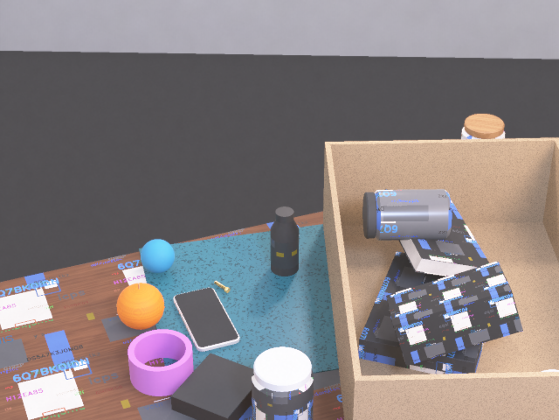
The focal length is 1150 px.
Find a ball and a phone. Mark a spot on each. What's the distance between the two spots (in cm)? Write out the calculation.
Ball: pixel (157, 255), depth: about 189.4 cm
Phone: pixel (206, 319), depth: about 181.4 cm
Difference across the image: about 12.9 cm
Depth difference = 189.4 - 181.4 = 8.0 cm
Distance = sqrt(difference across the image^2 + depth difference^2) = sqrt(12.9^2 + 8.0^2) = 15.2 cm
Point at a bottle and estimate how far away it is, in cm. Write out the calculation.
Pixel: (284, 243)
Edges: (284, 206), (284, 276)
Apparent span = 276 - 206 = 70 px
True span: about 12.0 cm
Depth = focal length * true span / apparent span = 1150 * 12.0 / 70 = 197.1 cm
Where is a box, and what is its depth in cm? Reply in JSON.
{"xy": [215, 390], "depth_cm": 165.0}
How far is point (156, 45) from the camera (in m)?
4.599
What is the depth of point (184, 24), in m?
4.546
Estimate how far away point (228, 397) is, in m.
1.638
